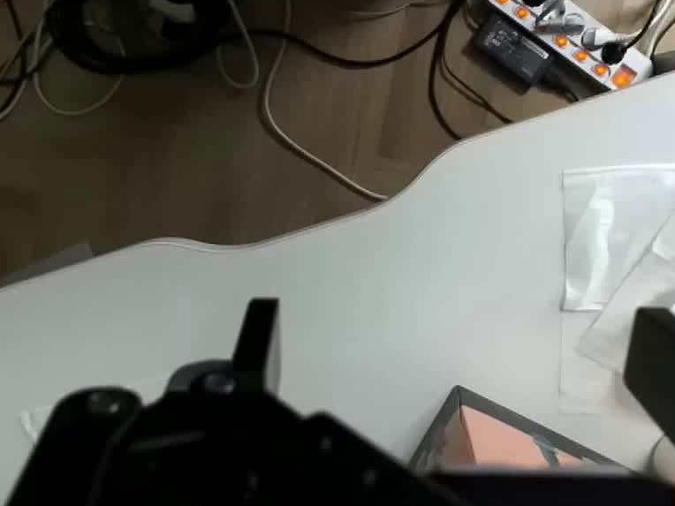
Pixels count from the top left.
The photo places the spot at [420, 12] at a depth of 122.2 cm.
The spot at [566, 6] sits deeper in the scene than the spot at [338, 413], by 61.9 cm.
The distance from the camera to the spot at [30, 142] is 133.2 cm.
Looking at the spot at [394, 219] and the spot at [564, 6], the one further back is the spot at [564, 6].
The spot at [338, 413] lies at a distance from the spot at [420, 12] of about 90.8 cm.
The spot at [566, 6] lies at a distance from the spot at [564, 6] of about 0.5 cm.
